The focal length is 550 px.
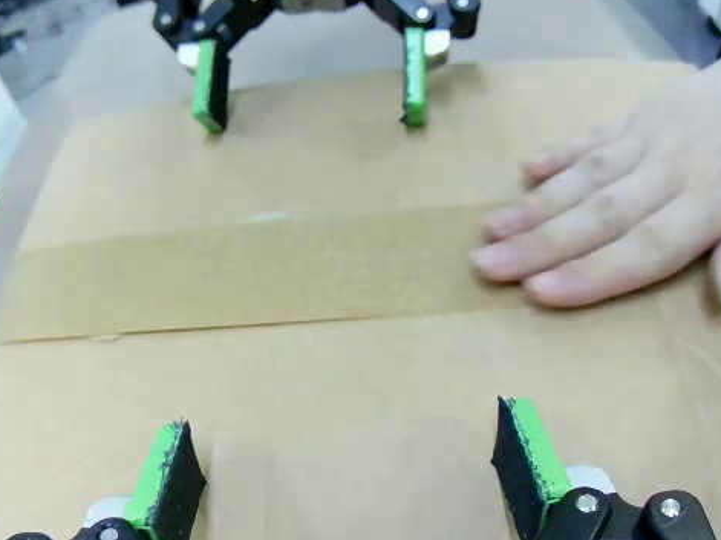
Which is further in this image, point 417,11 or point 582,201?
point 417,11

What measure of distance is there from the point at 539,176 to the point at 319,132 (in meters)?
0.098

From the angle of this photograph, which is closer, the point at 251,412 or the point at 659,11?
the point at 251,412

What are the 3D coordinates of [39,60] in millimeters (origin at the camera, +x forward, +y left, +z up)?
(2329, 1576, 1073)

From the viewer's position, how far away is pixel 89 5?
2.686 m

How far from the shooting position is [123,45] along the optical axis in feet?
1.797

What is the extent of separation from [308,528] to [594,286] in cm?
11.3

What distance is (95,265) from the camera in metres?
0.205

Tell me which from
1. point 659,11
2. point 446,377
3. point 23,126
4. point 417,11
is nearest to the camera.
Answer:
point 446,377

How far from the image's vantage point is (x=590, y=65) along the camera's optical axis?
262mm

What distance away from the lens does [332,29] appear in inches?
20.38

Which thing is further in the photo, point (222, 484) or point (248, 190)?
point (248, 190)

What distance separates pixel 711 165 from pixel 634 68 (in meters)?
0.119

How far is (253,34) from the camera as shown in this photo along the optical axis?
528mm

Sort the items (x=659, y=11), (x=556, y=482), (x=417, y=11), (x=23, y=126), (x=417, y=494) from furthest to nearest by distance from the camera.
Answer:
1. (x=659, y=11)
2. (x=23, y=126)
3. (x=417, y=11)
4. (x=417, y=494)
5. (x=556, y=482)

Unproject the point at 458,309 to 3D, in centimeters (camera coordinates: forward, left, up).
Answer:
(18.0, -3.2, -1.3)

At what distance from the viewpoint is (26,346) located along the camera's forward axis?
0.181 m

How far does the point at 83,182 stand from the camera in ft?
0.779

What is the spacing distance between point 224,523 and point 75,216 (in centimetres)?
15.3

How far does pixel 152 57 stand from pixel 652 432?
0.548m

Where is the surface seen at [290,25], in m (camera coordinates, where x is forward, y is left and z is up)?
(0.535, 0.069, 0.252)

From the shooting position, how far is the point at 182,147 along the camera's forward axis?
0.245 meters

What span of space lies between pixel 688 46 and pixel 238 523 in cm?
272.3
